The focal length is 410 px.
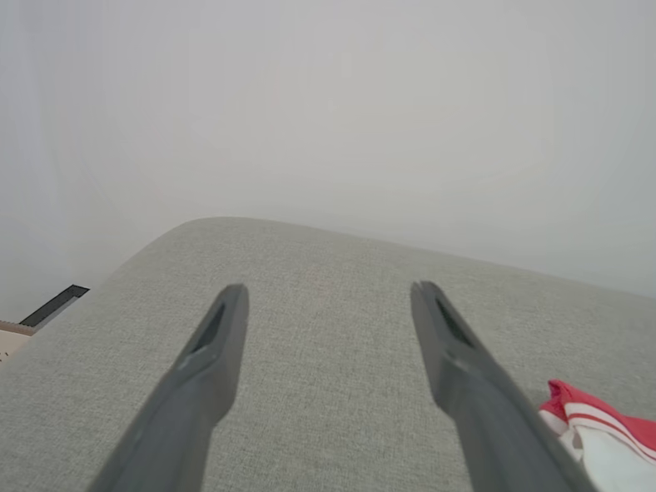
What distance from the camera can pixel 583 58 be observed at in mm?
421

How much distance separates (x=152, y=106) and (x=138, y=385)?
0.458 metres

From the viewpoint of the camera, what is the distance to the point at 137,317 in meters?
0.315

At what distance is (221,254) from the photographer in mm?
399

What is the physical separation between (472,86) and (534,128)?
0.087 meters

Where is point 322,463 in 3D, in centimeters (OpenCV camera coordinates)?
(-0.3, 12.0, 22.8)

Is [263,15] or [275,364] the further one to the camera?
[263,15]

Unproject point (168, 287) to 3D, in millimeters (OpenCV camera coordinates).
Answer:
(-137, 35, 350)

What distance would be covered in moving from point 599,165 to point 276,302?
0.408m

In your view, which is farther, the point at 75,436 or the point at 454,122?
the point at 454,122

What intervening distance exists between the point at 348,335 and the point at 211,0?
1.454 feet

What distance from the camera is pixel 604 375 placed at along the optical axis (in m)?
0.290

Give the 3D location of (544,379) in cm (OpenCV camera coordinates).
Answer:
(15.1, 9.3, 28.5)

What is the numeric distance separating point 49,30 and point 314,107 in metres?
0.411

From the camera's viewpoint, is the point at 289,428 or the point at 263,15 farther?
the point at 263,15

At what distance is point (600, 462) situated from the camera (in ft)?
0.772

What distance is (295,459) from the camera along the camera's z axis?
0.750 ft

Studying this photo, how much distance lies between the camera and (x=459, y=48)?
1.474 feet

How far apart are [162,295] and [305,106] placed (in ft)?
1.020

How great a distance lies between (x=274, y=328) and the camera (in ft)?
1.025

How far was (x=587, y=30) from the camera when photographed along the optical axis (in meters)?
0.406
